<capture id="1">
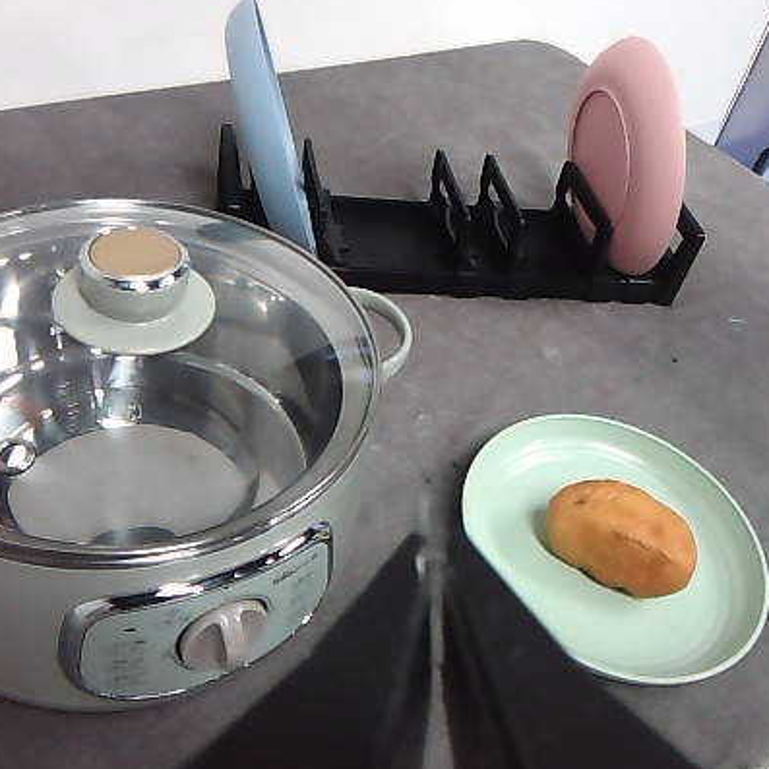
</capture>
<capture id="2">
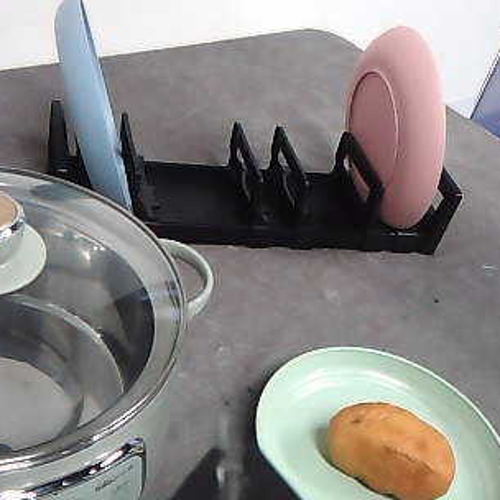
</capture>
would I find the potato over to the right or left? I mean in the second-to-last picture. right
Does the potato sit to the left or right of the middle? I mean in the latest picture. right
